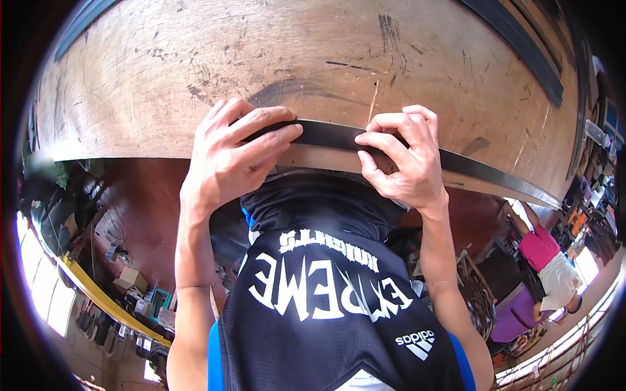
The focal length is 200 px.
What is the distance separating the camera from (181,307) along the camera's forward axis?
8.76 inches

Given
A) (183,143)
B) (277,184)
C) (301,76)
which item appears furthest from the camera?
(277,184)

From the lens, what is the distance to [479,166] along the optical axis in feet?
0.885

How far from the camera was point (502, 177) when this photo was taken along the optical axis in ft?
0.937

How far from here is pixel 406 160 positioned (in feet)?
0.612

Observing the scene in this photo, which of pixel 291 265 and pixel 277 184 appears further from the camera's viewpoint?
pixel 277 184

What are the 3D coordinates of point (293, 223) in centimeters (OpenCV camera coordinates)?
(-5.5, 4.9, 35.4)

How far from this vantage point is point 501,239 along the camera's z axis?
6.606 ft

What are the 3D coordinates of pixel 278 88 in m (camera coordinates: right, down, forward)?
(-0.050, -0.119, 0.193)

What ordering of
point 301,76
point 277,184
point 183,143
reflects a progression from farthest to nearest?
point 277,184
point 183,143
point 301,76

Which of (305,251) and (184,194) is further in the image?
(305,251)

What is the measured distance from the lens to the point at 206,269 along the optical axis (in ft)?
0.950

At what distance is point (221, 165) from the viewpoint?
15.8 cm

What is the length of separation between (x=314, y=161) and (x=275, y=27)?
0.172 metres

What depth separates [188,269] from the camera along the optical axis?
249 mm

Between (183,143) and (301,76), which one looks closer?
(301,76)

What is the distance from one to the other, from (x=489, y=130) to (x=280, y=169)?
1.351ft

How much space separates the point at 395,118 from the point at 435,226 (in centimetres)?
16.8

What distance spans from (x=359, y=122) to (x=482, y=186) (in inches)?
11.11

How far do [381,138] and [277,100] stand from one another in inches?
4.75

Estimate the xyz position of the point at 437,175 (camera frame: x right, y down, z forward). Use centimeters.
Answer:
(13.5, -2.5, 21.2)

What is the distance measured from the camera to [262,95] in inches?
7.72

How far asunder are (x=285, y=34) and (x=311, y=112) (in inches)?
3.82
